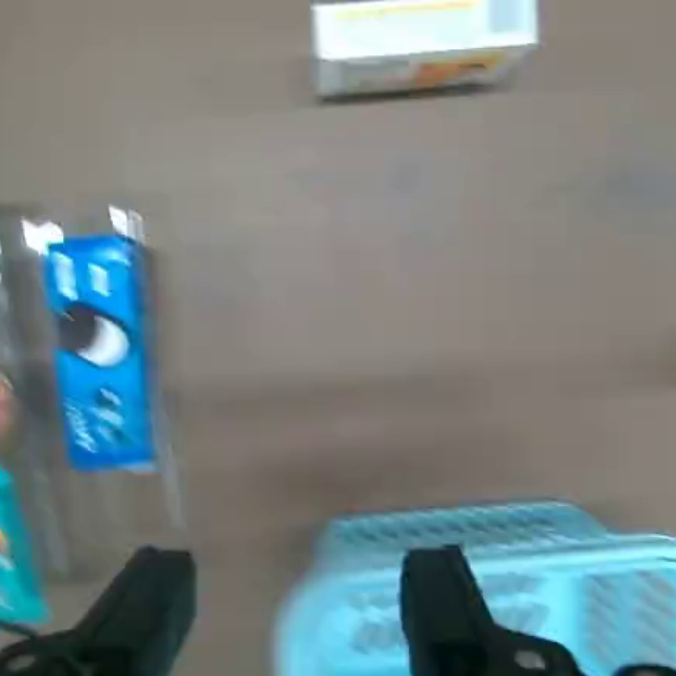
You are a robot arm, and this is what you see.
the blue Oreo box span across: 6.8 cm
physical length of the blue Oreo box: 17.7 cm
depth at the blue basket located at (621,598): 52.8 cm
sensor-to-blue Oreo box distance: 44.0 cm
